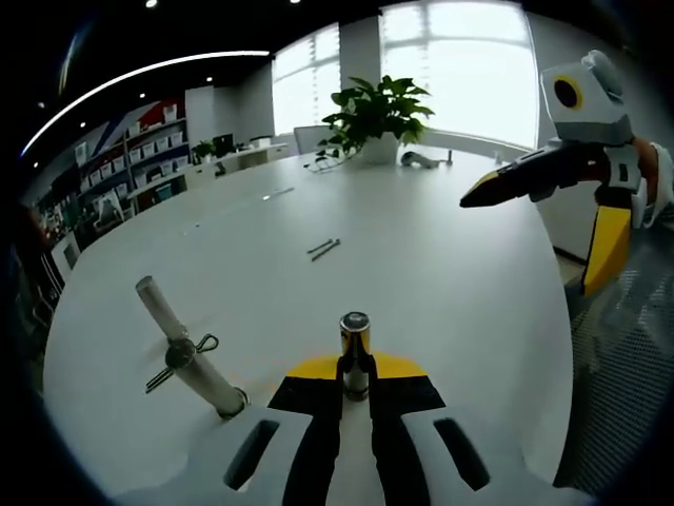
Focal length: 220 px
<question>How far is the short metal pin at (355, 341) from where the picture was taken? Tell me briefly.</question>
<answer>95 mm from the camera.</answer>
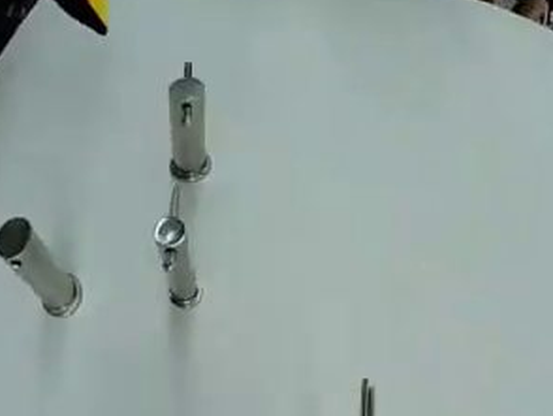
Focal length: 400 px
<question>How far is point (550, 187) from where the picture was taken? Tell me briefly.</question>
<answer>301 mm from the camera.</answer>
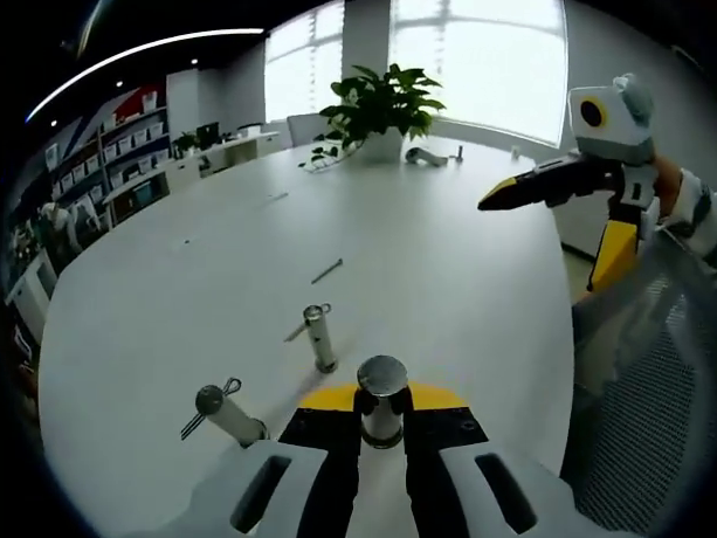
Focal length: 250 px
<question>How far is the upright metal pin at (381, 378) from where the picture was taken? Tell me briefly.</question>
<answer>89 mm from the camera.</answer>
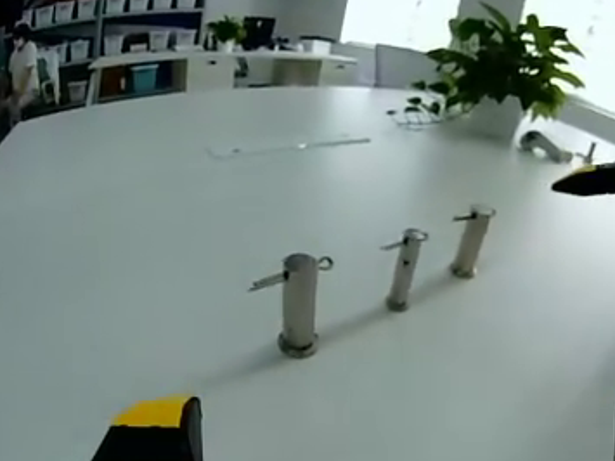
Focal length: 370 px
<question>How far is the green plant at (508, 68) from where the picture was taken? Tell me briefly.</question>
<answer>745 mm from the camera.</answer>
